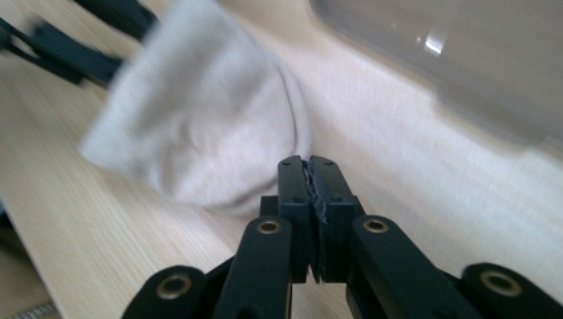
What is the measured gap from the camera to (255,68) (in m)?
0.112

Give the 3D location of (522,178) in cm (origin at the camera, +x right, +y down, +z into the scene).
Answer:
(9.4, 0.8, 11.1)

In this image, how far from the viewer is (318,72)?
14.5 centimetres

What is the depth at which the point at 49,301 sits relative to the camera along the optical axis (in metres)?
0.145

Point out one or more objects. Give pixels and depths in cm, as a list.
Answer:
- sock (201,126): 11.4 cm

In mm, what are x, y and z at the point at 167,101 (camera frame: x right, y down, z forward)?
(-42, -21, 106)

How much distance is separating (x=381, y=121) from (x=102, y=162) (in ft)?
0.378

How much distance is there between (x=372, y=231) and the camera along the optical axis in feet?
0.197

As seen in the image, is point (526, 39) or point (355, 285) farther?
point (526, 39)

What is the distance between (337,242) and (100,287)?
129 mm

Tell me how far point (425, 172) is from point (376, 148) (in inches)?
0.87

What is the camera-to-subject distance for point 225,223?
0.435ft

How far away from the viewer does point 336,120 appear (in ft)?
0.444

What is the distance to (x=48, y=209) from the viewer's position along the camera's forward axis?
0.158m

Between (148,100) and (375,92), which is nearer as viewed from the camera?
(148,100)

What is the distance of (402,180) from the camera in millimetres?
121

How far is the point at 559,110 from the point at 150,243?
7.30 inches
